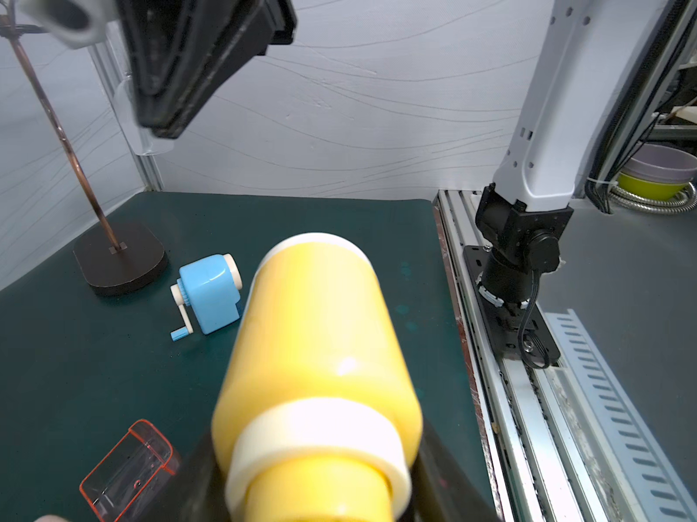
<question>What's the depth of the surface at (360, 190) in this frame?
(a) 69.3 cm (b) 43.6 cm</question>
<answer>a</answer>
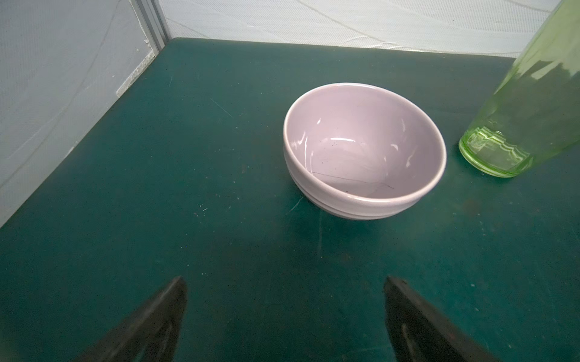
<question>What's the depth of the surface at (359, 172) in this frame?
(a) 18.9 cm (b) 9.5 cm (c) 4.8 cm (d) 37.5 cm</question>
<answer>a</answer>
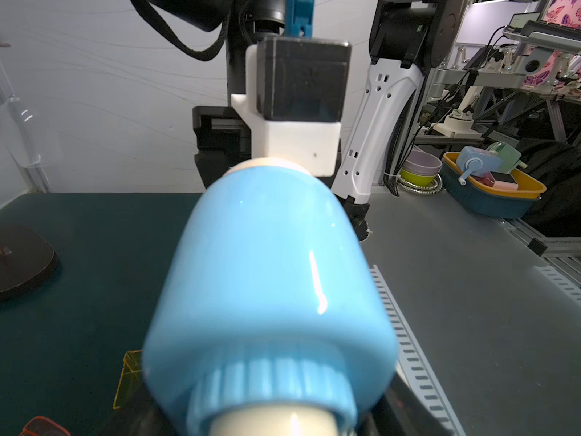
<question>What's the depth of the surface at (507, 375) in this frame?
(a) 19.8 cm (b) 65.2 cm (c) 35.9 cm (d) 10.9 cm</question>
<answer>c</answer>
